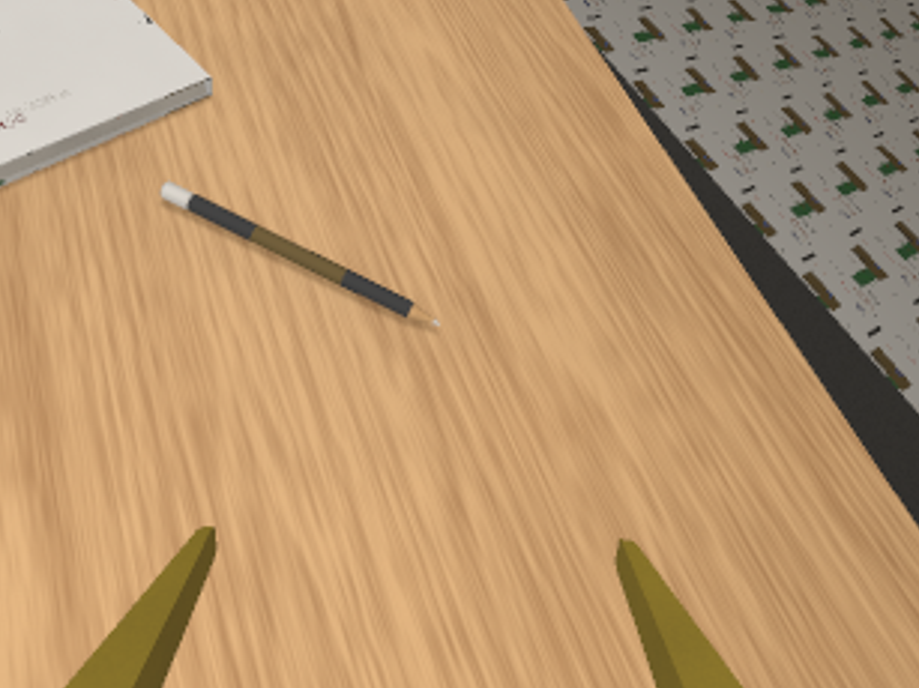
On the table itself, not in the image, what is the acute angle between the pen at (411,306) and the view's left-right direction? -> 20°
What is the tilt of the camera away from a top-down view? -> 33°
